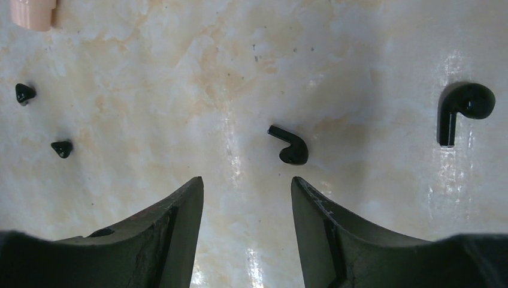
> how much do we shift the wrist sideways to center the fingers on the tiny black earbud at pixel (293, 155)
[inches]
right 1.2 in
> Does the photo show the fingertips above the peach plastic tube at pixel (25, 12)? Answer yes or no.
no
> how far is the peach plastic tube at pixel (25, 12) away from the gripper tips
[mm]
approximately 224 mm
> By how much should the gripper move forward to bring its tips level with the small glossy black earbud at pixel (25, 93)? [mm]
approximately 129 mm
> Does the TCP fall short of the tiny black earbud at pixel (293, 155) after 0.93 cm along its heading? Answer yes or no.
yes
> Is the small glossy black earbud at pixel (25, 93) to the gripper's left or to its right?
left
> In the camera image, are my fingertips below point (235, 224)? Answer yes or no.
no
